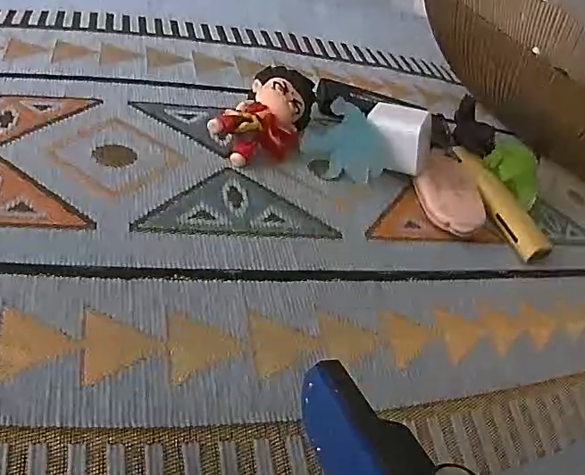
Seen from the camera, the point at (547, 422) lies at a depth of 0.193 meters.
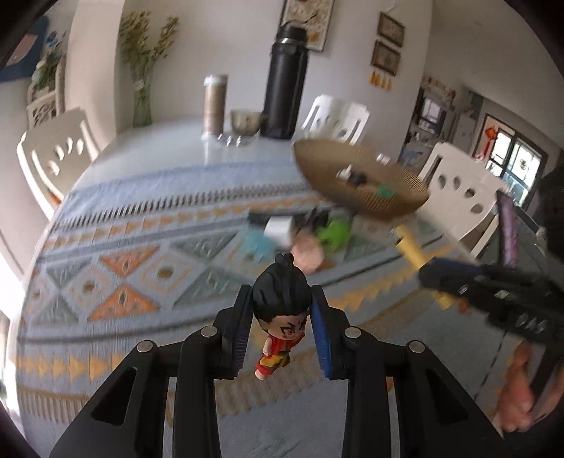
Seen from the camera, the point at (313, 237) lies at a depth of 0.266 meters.
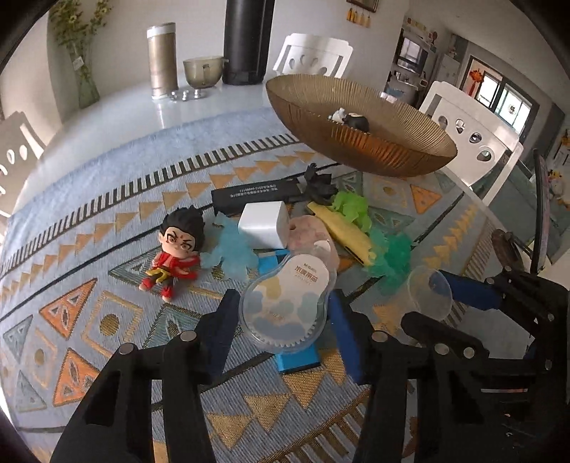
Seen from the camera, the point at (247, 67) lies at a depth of 0.403 meters.
